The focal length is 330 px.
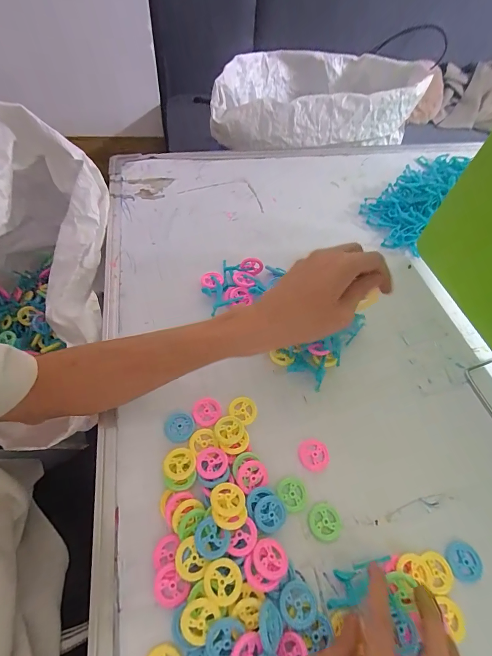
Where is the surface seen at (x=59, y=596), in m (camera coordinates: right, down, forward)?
(-0.186, 0.268, 0.324)

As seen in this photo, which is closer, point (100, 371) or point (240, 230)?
point (100, 371)

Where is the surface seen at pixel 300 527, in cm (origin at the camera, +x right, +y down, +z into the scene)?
(4.9, 18.0, 29.4)

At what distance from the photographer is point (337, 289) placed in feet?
0.85

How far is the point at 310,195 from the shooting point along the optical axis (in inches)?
20.78

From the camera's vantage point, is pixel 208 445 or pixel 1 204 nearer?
pixel 208 445

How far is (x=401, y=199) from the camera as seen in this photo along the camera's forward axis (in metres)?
0.52

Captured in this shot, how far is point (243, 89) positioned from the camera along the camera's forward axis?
2.304ft

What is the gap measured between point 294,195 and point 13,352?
17.23 inches

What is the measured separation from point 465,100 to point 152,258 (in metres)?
1.26

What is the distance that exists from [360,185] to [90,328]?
49.1cm

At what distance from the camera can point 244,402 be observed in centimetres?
34.7

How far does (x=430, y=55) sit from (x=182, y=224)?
128.7cm

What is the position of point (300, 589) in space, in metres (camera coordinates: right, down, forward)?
(0.045, 0.213, 0.265)

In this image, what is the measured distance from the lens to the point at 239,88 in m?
0.69

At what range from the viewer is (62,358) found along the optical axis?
30.1 centimetres

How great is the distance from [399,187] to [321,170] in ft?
0.44

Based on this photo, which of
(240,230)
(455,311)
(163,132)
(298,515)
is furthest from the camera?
(163,132)

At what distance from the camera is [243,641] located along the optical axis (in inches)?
9.06

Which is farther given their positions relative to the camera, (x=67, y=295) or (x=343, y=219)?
(x=343, y=219)

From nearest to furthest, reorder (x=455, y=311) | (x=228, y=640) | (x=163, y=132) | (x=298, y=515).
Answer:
(x=228, y=640), (x=298, y=515), (x=455, y=311), (x=163, y=132)

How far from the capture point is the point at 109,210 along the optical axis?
483mm

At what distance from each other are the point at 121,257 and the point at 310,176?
34.0 centimetres
